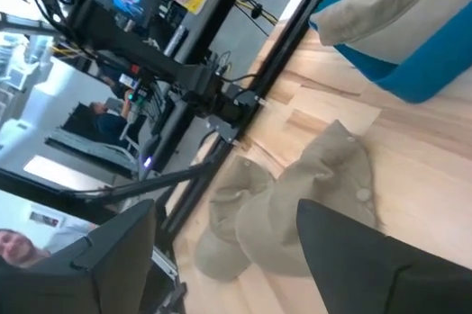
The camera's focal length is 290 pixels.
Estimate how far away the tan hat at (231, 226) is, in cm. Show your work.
Actual size ≈ 21.5 cm
Opposite edges: (216, 279), (250, 161)
Size in pixels = √((250 - 216)² + (279 - 161)²) = 123 px
Depth = focal length · actual size / size in pixels = 290 · 21.5 / 123 = 50.7 cm
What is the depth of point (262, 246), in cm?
39.5
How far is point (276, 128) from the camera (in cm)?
56.4
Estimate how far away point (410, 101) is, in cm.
32.6
